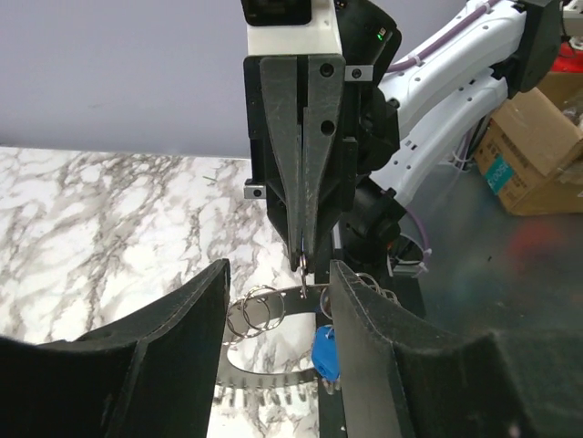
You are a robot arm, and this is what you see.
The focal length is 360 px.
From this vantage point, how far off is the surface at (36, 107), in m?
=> Around 0.732 metres.
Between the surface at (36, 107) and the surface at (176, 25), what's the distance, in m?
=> It's about 0.362 metres.
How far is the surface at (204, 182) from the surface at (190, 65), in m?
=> Estimated: 0.221 metres.
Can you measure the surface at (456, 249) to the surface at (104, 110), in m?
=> approx 0.741 metres
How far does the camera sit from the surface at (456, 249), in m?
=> The camera is 0.613 metres from the surface at (456, 249).
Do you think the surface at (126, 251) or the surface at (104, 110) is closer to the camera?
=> That would be the surface at (126, 251).
